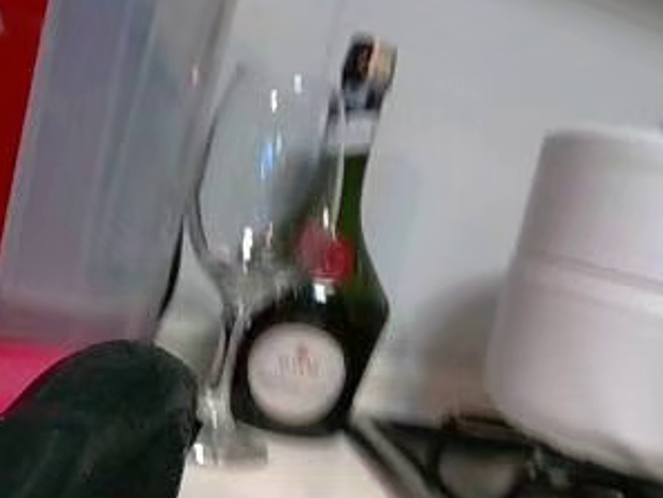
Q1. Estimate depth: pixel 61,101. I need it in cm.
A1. about 38.2 cm

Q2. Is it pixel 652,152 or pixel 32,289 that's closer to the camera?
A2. pixel 32,289

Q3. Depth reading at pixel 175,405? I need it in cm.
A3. about 9.2 cm

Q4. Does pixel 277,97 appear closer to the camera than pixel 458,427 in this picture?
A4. yep

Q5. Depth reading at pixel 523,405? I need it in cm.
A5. about 48.6 cm

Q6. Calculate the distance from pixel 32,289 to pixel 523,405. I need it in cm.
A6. about 26.0 cm

